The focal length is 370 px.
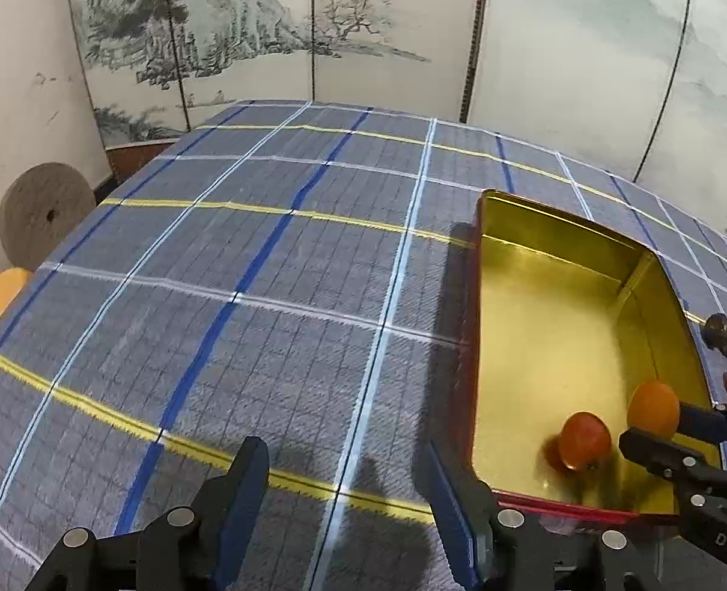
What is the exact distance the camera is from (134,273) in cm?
26.0

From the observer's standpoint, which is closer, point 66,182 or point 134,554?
point 134,554

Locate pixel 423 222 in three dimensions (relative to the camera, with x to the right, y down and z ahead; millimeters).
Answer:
(54, -65, 322)

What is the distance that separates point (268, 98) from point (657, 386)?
1245 millimetres

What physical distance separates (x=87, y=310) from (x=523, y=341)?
0.325 metres

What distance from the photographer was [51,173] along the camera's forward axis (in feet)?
3.271

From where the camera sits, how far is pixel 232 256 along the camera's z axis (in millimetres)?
277

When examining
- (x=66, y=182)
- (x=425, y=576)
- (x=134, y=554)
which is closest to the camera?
(x=134, y=554)

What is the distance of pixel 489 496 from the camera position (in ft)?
0.247

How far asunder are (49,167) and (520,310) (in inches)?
63.07

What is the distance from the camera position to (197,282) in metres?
0.255

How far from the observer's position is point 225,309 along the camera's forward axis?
237 mm

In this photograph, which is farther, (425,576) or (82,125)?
(82,125)

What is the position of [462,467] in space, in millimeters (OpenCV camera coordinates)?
(27, 45, 88)

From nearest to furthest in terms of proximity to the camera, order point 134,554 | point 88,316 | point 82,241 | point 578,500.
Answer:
point 134,554 < point 578,500 < point 88,316 < point 82,241

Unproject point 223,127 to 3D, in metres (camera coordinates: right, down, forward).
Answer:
(-0.202, -0.258, 0.486)

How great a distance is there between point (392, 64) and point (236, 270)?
2.772 feet

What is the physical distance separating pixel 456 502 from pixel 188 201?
35.8 cm

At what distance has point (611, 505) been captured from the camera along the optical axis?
154 mm

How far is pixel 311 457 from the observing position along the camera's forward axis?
6.76 inches

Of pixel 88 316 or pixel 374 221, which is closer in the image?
pixel 88 316

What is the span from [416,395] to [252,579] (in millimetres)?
132

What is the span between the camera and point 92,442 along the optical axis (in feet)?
0.526
